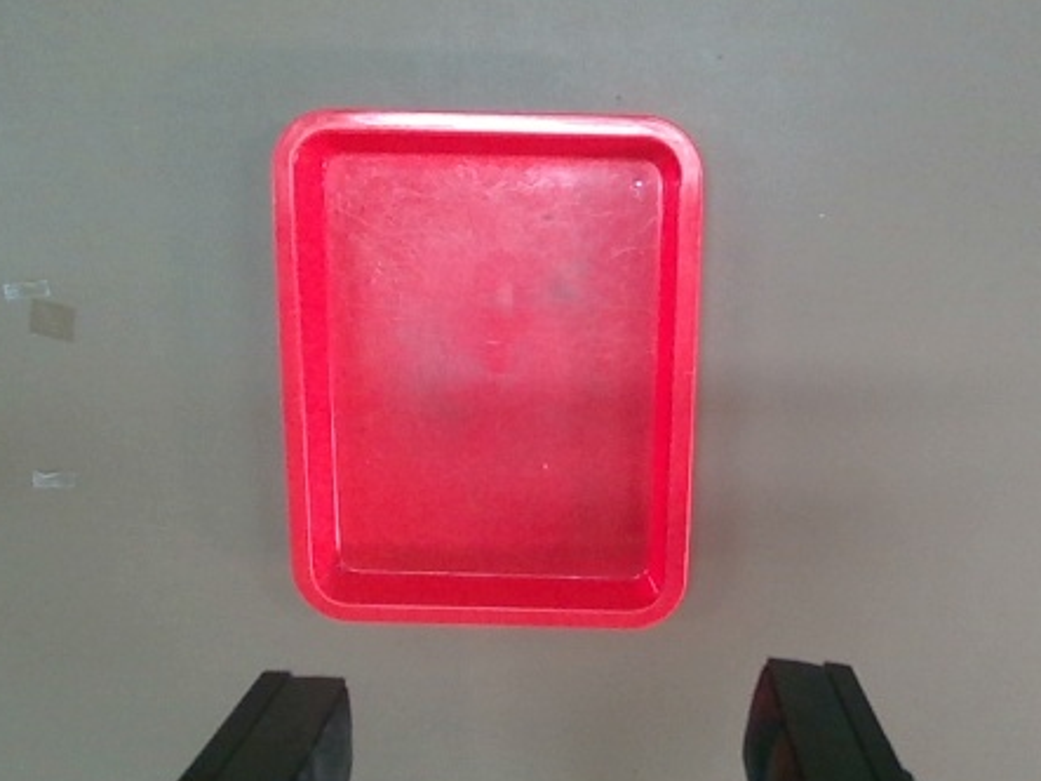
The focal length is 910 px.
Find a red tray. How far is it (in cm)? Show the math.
Location: (492, 269)
Edges: (478, 621), (489, 115)
Apparent size = √((489 - 478)² + (621 - 115)²) = 506 px
Physical size ≈ 32.8 cm
Distance = focal length × physical size / apparent size = 910 × 32.8 / 506 = 59.0 cm
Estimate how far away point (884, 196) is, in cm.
58.4
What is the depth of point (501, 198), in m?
0.584
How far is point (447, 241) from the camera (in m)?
0.590
